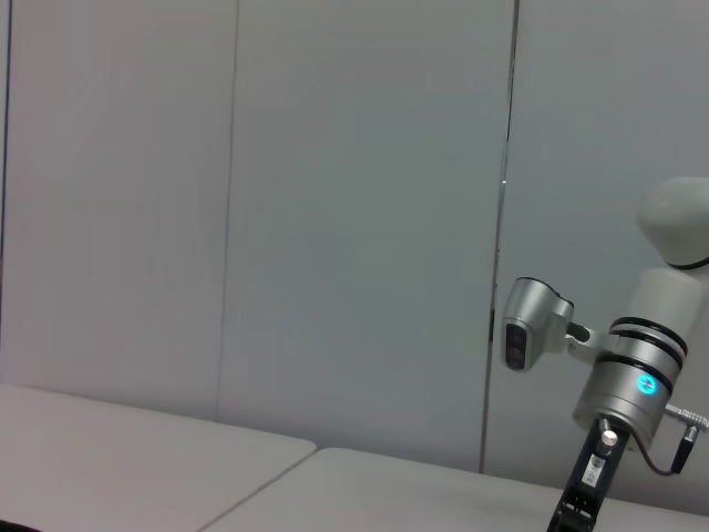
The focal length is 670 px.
What distance is there between the spot at (18,416) and the spot at (682,494) (cm)?
81.9 cm
What's the camera depth reading for the spot at (682,494) (cm)?
76.4 cm
what is distance between the spot at (266,22) and the spot at (112,368)
[cm]
52.9 cm
Work out how far the spot at (79,343) is from the spot at (517,81). [cm]
70.6 cm
What distance separates the spot at (79,343) from the camera (cm)?
99.6 cm
I'm trying to tell which is farther from the camera, the spot at (517,81) or the spot at (112,368).
The spot at (112,368)
